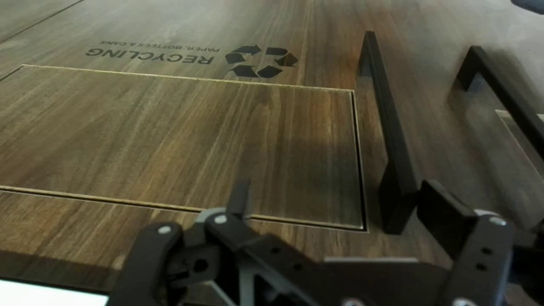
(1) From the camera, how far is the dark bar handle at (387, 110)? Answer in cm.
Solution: 21.1 cm
